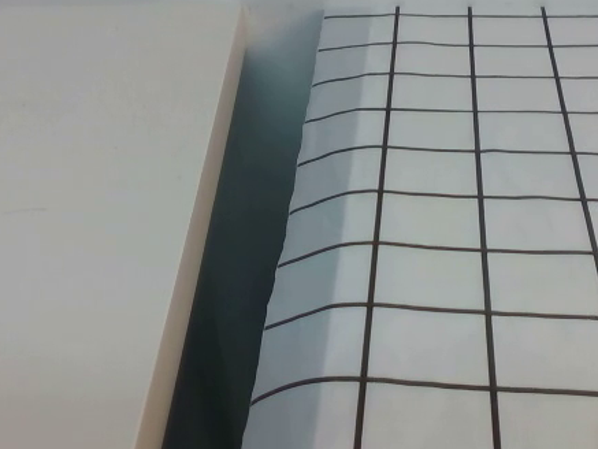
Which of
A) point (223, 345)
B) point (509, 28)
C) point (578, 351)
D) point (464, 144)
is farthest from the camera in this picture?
point (223, 345)

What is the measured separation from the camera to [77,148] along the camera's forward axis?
1.558ft

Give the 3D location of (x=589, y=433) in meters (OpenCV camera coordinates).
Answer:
(0.117, 0.084, 0.329)

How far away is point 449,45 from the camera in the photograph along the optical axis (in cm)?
57.2

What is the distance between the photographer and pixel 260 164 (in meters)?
0.687

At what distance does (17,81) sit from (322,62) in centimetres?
19.4

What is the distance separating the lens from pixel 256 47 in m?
0.633

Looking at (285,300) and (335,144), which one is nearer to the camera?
(285,300)

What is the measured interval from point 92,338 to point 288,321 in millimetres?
89

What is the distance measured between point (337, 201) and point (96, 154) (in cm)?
13.7

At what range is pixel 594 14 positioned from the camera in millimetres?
599

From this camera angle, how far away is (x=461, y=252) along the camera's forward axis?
41.2 cm

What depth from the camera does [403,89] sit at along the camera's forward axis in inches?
20.87

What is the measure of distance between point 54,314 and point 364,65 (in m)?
0.275

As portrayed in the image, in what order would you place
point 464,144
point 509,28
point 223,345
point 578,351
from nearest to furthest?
point 578,351, point 464,144, point 509,28, point 223,345

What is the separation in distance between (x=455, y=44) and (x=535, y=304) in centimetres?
24.9

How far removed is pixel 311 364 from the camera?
365mm

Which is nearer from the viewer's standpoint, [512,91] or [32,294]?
[32,294]

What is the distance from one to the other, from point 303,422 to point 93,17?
1.243 ft

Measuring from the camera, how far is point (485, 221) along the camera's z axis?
0.430 meters

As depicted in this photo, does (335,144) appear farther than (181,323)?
Yes

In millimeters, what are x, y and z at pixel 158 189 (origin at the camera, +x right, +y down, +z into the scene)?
(-74, -18, 444)

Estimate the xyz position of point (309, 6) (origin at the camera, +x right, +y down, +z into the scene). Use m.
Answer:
(0.008, -0.159, 0.611)
